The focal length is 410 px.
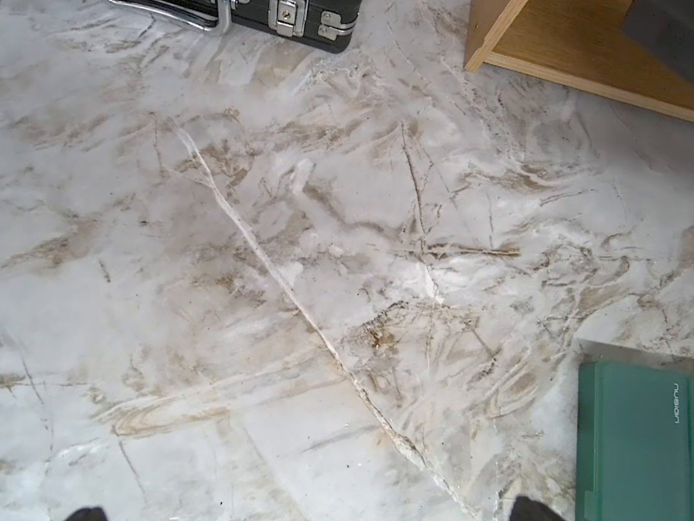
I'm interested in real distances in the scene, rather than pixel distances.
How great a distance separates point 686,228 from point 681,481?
19.9 cm

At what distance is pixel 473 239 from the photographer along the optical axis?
345 millimetres

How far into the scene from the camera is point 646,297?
367mm

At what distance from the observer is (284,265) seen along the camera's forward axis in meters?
0.307

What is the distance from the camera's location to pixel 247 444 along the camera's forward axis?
0.892ft

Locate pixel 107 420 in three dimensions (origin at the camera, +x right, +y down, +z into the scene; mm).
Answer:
(-160, 100, 256)

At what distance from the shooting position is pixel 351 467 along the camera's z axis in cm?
28.3

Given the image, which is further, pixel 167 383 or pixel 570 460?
pixel 570 460

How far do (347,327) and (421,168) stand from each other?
0.137 meters

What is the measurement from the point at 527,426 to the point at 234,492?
0.714ft

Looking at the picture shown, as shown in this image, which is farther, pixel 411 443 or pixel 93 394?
pixel 411 443

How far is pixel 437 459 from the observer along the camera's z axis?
0.297 m

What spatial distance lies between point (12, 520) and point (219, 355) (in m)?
0.156

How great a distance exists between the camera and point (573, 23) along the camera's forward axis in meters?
0.388

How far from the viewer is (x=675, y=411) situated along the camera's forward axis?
31.7 centimetres

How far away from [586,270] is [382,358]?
0.615 feet

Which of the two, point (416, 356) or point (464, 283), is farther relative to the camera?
point (464, 283)

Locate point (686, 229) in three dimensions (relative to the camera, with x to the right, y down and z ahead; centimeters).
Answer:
(29.0, -2.3, 39.0)

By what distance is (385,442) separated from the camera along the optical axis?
29.2cm

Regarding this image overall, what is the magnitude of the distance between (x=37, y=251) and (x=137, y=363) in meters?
0.102

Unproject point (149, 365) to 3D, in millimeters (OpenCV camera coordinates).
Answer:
(-137, 68, 270)
